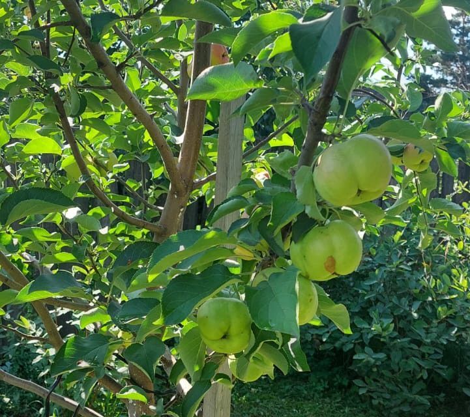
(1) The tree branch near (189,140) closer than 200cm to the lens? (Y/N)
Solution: Y
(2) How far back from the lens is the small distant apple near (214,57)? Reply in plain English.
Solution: That's 136.4cm.
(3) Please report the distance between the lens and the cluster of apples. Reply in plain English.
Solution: That's 76.7cm.
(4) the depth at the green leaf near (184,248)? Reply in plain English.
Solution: Close to 78.4cm.
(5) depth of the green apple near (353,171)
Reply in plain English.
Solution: Somewhere near 73.8cm.
